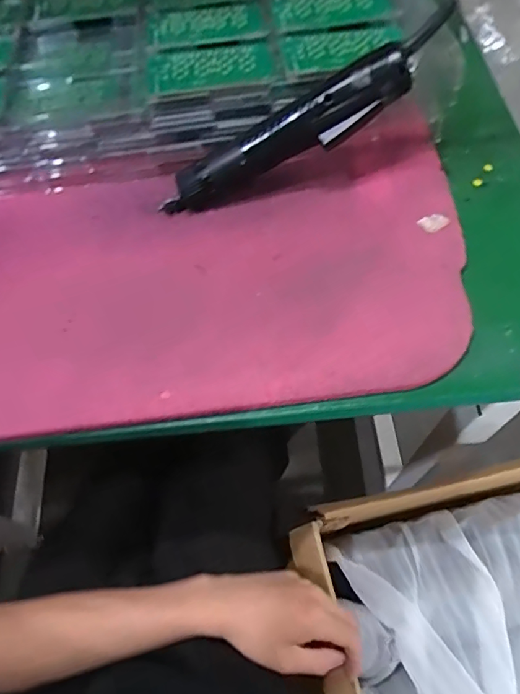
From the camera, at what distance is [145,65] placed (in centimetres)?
44.0

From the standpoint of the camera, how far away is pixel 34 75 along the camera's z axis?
1.456ft

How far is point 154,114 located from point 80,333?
0.194 metres

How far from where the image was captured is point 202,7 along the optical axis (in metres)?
0.487

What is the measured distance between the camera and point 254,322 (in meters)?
0.368

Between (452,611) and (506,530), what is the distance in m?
0.105

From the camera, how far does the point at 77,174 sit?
17.27 inches

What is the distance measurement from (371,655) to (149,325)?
40.6 centimetres

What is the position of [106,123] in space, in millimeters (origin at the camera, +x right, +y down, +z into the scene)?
(-131, -190, 426)

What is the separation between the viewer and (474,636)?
1.672 feet

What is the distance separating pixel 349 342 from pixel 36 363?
0.232 meters

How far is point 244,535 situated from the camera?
0.514 meters

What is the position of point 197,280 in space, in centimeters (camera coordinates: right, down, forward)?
(-4.9, -5.2, 39.2)

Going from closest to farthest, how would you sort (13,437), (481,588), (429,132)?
(13,437), (429,132), (481,588)

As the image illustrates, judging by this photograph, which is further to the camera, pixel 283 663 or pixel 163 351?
pixel 283 663

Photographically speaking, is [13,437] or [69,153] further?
[69,153]

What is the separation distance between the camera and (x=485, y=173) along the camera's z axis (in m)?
0.435

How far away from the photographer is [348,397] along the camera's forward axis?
1.138ft

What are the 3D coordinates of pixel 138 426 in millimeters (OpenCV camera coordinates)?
(-85, 55, 347)

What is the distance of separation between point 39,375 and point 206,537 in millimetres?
244

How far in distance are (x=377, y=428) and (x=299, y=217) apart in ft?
2.375

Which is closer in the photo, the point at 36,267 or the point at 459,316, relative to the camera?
the point at 459,316

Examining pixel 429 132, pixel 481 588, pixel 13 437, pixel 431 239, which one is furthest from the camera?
pixel 481 588
